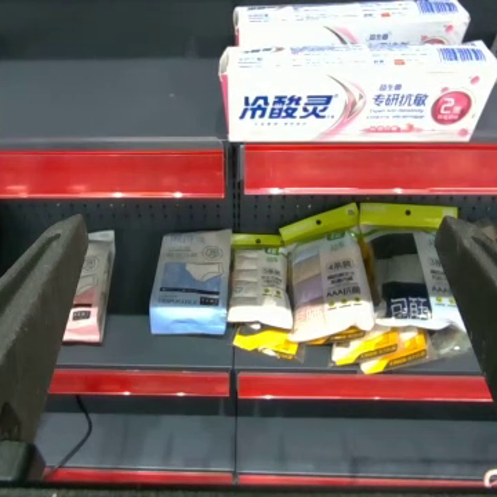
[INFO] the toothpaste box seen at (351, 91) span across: 67 mm
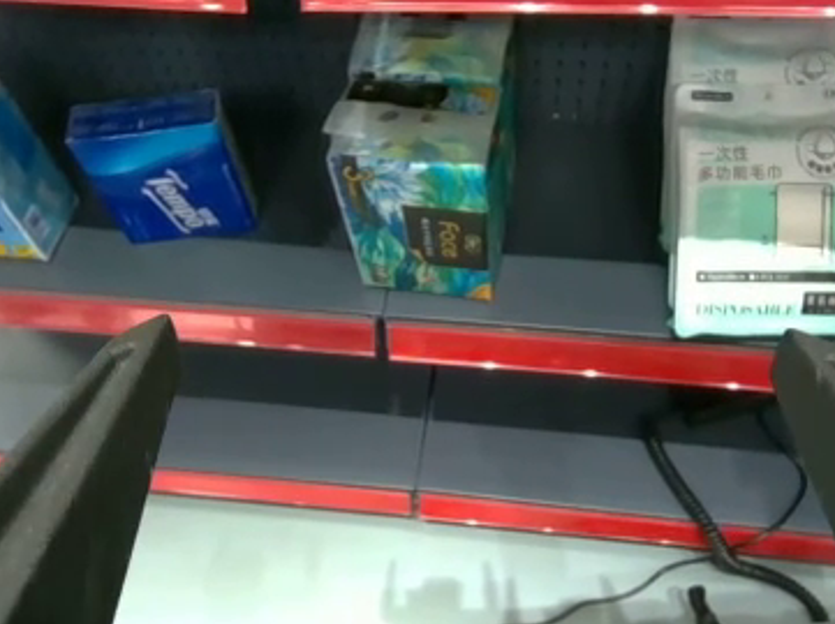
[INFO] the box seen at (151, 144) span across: 147 mm
